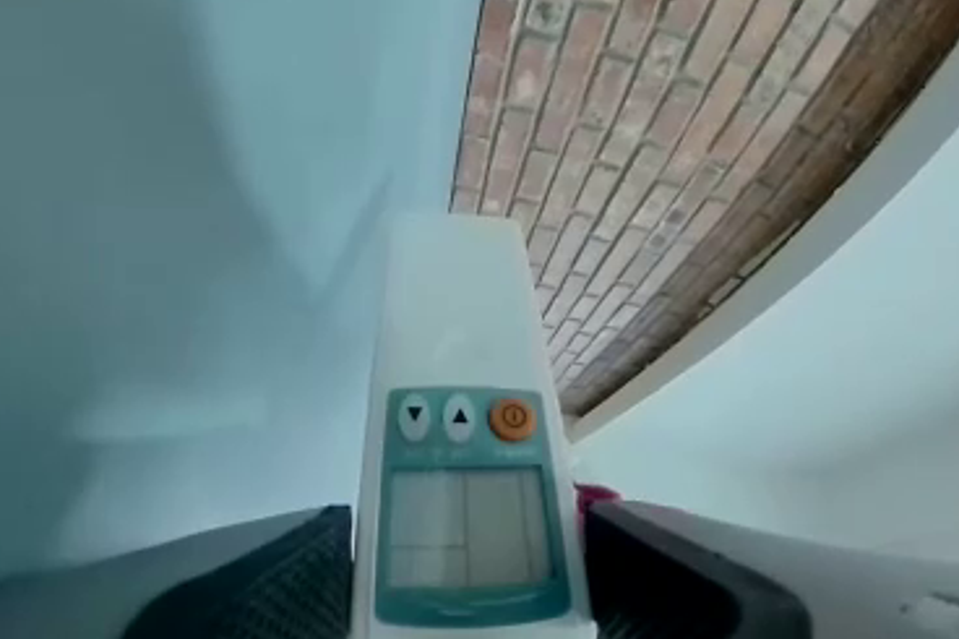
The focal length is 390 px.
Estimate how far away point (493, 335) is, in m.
0.107
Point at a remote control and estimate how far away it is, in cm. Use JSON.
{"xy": [459, 465], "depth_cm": 9.1}
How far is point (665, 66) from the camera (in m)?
0.463
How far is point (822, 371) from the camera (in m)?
0.847
